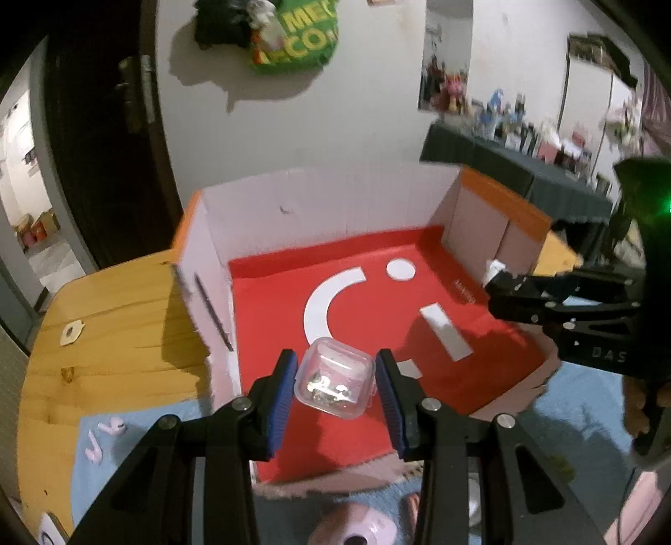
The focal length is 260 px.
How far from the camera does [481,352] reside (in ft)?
0.628

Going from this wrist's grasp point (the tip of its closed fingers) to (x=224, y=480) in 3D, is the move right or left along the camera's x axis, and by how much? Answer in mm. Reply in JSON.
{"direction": "left", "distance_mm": 27}

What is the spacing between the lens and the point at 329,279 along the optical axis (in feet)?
0.798

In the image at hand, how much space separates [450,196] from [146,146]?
0.839 meters

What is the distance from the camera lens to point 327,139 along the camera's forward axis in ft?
3.192

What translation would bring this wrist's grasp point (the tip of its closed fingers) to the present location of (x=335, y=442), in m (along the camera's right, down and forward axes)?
(0.000, 0.061, 0.012)

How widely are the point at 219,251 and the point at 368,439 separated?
19.1cm

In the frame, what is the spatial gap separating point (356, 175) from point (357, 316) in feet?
0.387

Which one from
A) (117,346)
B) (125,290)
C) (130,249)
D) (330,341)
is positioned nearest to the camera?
(330,341)

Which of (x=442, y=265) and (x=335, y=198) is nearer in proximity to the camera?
(x=335, y=198)

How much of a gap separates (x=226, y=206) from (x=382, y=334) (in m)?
0.161

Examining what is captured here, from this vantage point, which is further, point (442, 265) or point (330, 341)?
point (442, 265)

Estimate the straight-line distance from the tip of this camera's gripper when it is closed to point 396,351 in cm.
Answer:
7.8

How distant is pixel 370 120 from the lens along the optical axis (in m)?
0.937

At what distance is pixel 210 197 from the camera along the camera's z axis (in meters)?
0.172

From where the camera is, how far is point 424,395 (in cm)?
8.5

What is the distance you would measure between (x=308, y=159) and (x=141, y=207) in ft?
2.362

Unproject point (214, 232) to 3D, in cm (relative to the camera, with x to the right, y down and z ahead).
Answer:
(-10.3, -4.9, 19.6)

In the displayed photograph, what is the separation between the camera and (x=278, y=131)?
900 mm

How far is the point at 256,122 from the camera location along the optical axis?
847 mm

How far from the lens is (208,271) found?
0.573ft

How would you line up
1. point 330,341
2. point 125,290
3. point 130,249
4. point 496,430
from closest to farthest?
1. point 496,430
2. point 330,341
3. point 125,290
4. point 130,249

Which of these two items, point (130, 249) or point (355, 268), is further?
point (130, 249)

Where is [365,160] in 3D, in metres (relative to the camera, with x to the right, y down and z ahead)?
(0.136, -0.600, 1.078)

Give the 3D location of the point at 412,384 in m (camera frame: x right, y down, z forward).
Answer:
(0.029, 0.036, 0.092)

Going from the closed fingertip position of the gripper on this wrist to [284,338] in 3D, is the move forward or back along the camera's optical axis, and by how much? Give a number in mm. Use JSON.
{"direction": "forward", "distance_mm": 70}

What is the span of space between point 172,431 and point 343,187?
0.202 m
